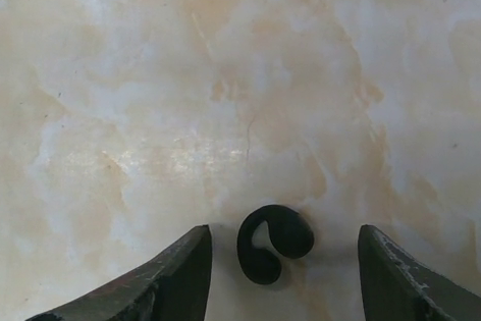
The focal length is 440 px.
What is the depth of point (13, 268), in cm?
15.1
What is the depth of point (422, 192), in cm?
15.4
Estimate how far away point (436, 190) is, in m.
0.15
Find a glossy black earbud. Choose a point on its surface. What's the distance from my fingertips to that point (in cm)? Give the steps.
Where the fingertips would meet: pixel (285, 236), depth ≈ 14.9 cm
Glossy black earbud: pixel (291, 235), depth ≈ 14.3 cm
Forward = object depth - fingertip depth = 14.3 - 14.9 = -0.6 cm
Right of the fingertips ≈ 0.2 cm
Down from the fingertips ≈ -0.1 cm
Total distance = √(forward² + right² + down²) = √((-0.6)² + 0.2² + (-0.1)²) = 0.6 cm
